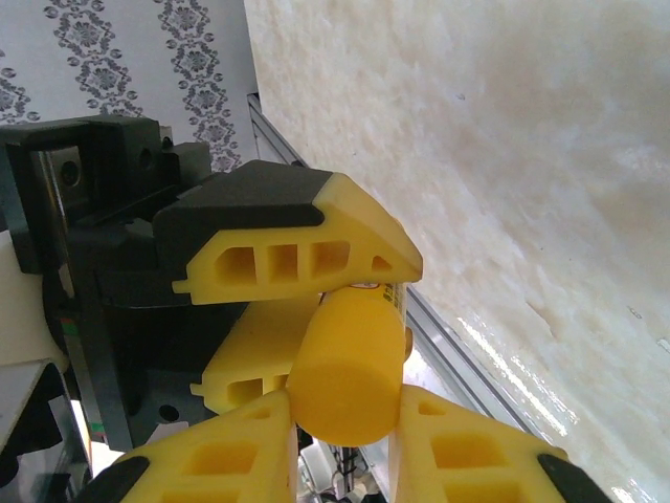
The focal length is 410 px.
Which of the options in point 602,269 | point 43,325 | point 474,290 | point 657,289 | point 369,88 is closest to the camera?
point 43,325

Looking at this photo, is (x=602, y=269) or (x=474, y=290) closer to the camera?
(x=602, y=269)

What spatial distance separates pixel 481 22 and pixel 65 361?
0.725ft

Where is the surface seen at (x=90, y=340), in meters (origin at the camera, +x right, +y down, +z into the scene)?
(-0.063, 0.022, 0.105)

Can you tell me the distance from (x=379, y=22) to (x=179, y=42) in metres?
0.441

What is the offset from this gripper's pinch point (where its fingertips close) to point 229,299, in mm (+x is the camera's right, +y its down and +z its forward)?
(-27, -24, 10)

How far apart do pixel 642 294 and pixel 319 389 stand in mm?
156

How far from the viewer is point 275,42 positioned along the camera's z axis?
474 millimetres

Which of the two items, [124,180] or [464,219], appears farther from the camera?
[464,219]

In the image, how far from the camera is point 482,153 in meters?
0.228

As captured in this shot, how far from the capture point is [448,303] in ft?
1.038

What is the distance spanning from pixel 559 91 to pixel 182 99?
607mm

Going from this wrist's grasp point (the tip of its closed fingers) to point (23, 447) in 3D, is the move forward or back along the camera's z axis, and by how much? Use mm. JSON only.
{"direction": "back", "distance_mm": 19}

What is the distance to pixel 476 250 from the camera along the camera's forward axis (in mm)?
261

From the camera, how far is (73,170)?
101 mm

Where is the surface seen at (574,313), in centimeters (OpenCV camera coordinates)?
(12.0, 2.9, 20.5)

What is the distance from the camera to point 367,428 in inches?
3.33

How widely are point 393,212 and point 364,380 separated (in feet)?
0.909

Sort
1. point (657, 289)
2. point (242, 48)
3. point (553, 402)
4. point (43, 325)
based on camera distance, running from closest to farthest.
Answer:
1. point (43, 325)
2. point (657, 289)
3. point (553, 402)
4. point (242, 48)

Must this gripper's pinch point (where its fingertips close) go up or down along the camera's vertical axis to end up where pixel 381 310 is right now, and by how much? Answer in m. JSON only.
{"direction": "up", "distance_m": 0.022}

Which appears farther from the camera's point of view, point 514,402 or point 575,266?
point 514,402

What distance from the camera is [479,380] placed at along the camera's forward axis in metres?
0.310

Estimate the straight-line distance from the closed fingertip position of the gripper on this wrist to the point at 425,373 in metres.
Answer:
0.325

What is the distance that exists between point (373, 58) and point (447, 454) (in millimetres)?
287

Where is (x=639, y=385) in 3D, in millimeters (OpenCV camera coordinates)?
(138, 58, 184)

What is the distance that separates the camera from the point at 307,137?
0.487 meters

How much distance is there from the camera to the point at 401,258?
0.111 metres
